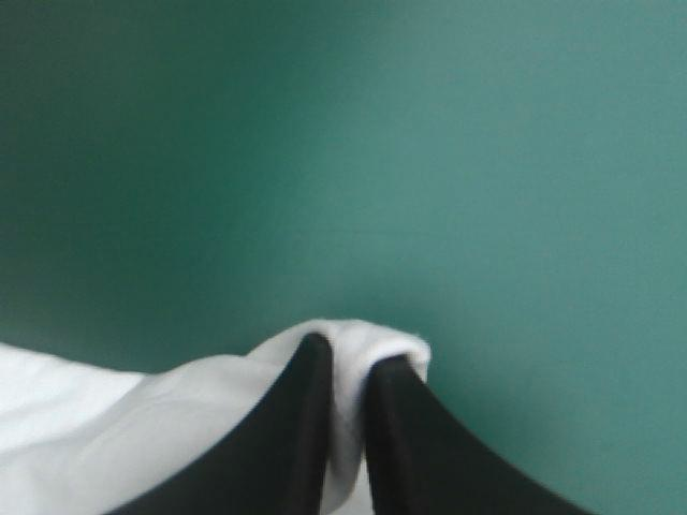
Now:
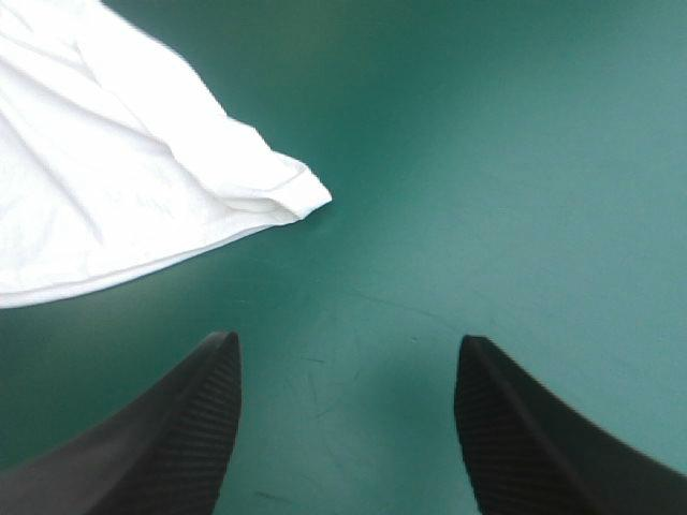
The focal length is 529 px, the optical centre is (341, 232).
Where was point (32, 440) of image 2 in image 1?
out of view
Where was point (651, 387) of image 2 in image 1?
out of view
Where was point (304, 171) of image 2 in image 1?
out of view
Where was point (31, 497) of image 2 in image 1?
on the gripper
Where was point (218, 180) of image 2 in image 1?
out of view
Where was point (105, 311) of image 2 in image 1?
out of view
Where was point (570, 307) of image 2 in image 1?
out of view
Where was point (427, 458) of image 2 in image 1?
out of view
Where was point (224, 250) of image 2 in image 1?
out of view
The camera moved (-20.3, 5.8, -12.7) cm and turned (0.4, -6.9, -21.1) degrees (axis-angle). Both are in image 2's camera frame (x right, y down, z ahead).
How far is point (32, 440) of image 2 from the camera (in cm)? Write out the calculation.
In image 1: out of view, so can't triangulate
Depth by eye ≈ 32.3 cm
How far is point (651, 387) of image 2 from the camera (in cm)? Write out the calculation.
In image 1: out of view, so can't triangulate
Depth by eye ≈ 28.9 cm
